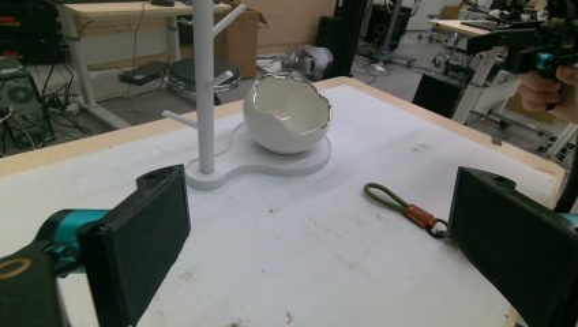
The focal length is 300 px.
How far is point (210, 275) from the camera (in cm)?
29.5
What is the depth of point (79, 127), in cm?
157.4
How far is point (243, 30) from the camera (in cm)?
235.9
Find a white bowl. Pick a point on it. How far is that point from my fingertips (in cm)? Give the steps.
Where the fingertips would meet: at (314, 183), depth ≈ 11.4 cm
White bowl: at (285, 106), depth ≈ 49.4 cm
Forward = object depth - fingertip depth = 49.4 - 11.4 = 38.0 cm
Right of the fingertips ≈ -1.6 cm
Down from the fingertips ≈ -10.2 cm
Straight-line distance = sqrt(forward^2 + right^2 + down^2) = sqrt(38.0^2 + (-1.6)^2 + (-10.2)^2) = 39.4 cm
